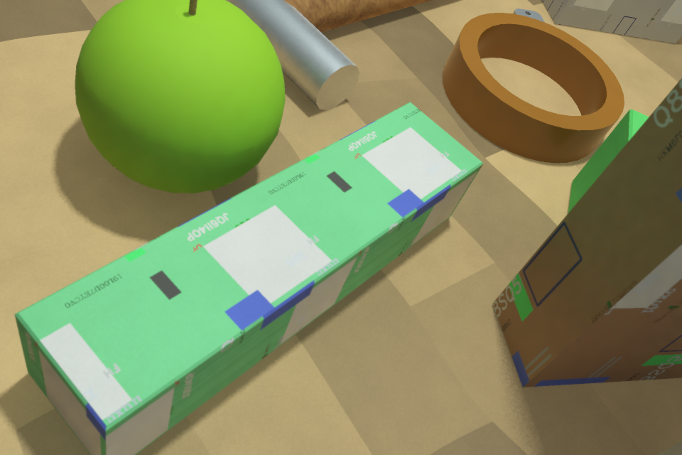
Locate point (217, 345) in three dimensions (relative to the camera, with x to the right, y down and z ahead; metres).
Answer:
(-0.035, 0.034, 0.184)

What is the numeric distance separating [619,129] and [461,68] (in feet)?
0.281

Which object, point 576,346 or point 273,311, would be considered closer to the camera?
point 273,311

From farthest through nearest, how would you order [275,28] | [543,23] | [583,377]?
1. [543,23]
2. [275,28]
3. [583,377]

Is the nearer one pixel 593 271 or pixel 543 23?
pixel 593 271

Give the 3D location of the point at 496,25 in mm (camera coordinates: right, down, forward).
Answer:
(88, -114, 367)

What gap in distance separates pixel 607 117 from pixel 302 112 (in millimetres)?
160

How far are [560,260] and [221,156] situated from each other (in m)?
0.125

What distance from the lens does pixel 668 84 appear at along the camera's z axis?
427 millimetres

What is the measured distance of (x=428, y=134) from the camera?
10.56 inches

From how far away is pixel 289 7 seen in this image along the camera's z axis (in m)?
0.318

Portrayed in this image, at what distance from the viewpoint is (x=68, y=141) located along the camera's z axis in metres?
0.264

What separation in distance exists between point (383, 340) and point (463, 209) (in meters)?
0.086

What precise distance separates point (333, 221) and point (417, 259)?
6.3 cm

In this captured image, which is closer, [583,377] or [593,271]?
[593,271]

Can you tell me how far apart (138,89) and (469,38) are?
0.202m

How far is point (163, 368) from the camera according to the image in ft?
0.577

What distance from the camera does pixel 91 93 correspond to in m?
0.218

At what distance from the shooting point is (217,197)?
0.874 feet

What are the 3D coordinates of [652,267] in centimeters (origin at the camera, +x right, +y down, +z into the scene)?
(9.0, 1.2, 18.8)

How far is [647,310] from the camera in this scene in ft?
0.688

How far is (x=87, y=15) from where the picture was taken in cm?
31.4

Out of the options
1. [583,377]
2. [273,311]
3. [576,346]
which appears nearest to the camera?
[273,311]
